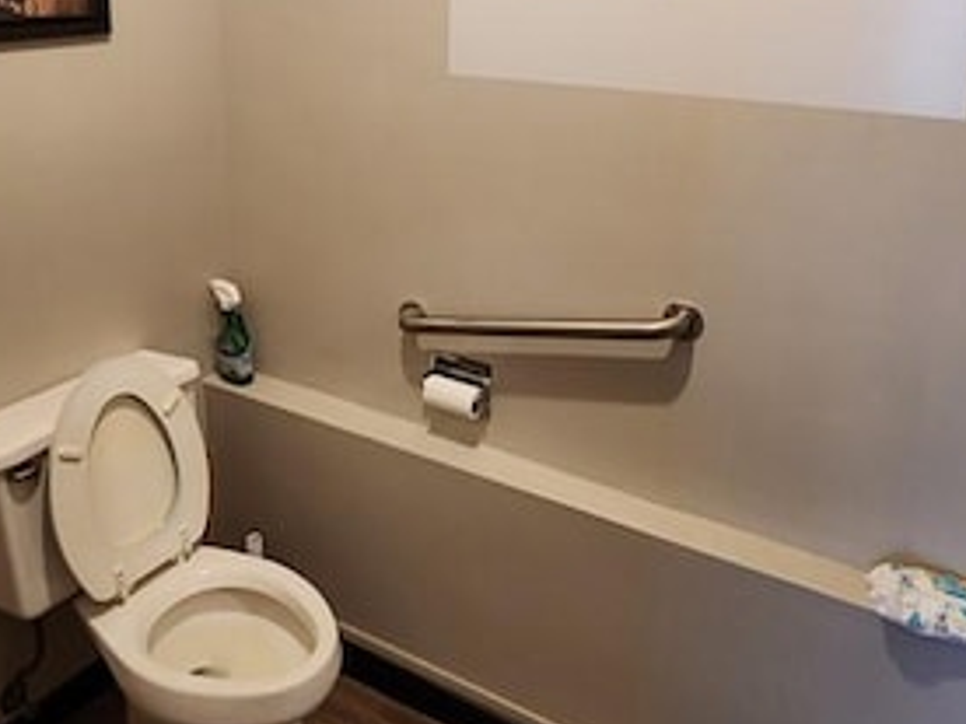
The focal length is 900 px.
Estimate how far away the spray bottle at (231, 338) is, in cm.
213.7
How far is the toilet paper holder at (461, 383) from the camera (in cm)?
185.5
